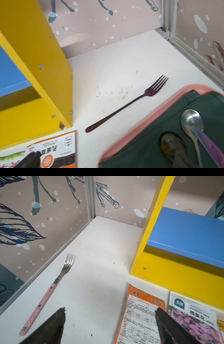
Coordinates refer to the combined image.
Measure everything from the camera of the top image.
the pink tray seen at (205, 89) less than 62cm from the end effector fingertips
yes
